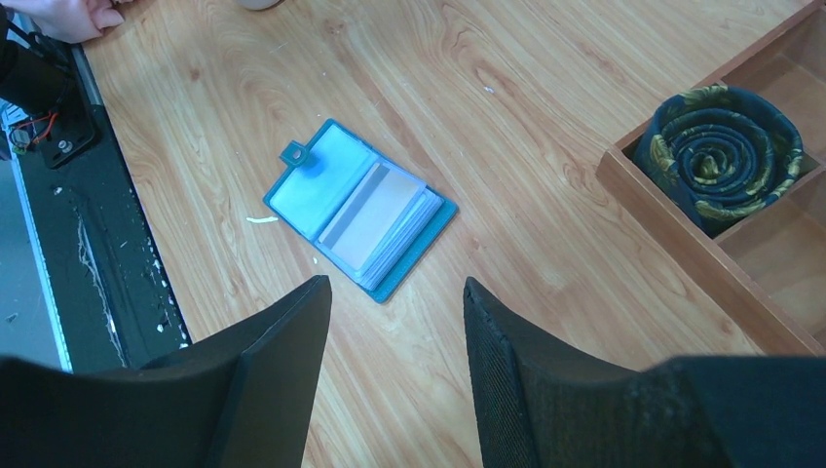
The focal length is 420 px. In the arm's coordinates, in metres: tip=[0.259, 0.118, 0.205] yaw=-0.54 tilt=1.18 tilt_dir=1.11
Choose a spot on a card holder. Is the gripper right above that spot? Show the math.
Card holder: pixel (368, 214)
Where the gripper would land: (451, 329)
Gap right in the picture ≈ -0.064 m
Gap up in the picture ≈ 0.093 m
Picture right, in the arm's axes = (cos(yaw), sin(yaw)) = (cos(-0.54), sin(-0.54)) = (0.858, -0.514)
Picture up, in the arm's axes = (-sin(yaw), cos(yaw)) = (0.514, 0.858)
Move = gap right × picture right + gap up × picture up = -0.064 × (0.858, -0.514) + 0.093 × (0.514, 0.858) = (-0.007, 0.113) m
Target = tip + move = (0.259, 0.118) + (-0.007, 0.113) = (0.252, 0.231) m
Length of the move = √((-0.007)² + 0.113²) = 0.113 m
Lined up (within 0.02 m)? 0.113 ≥ 0.02, so no
